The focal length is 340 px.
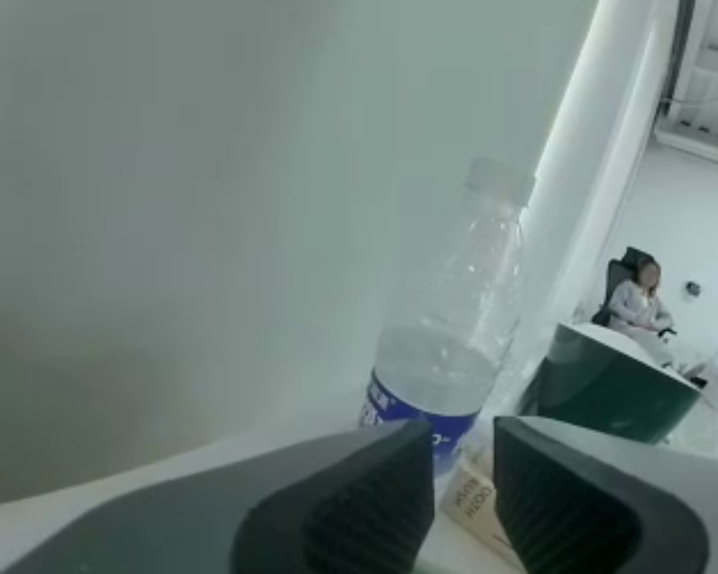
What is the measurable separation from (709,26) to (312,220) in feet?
9.68

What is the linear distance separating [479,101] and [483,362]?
57.6cm

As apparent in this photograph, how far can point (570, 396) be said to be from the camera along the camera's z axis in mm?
1174

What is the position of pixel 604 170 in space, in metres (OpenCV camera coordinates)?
(0.732, -0.356, 0.830)

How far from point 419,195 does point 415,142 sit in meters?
0.10

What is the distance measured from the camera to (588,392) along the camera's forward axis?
1.11 metres

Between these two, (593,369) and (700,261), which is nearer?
(593,369)

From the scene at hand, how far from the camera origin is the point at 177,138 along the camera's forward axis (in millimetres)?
274

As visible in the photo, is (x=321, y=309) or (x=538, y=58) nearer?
(x=321, y=309)

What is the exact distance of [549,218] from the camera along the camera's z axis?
34.77 inches

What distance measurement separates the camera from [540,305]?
36.58 inches

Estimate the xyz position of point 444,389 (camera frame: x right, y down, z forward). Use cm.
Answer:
(3.6, 4.6, 14.6)

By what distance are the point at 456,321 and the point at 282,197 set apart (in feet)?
0.94

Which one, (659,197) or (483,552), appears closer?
(483,552)

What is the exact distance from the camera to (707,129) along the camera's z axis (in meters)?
2.01

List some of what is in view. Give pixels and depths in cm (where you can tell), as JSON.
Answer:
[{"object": "small pale printed packet", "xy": [467, 501], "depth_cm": 21.1}, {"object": "water bottle", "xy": [453, 319]}]

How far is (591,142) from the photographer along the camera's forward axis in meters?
0.79

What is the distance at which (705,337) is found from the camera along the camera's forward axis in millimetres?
2333
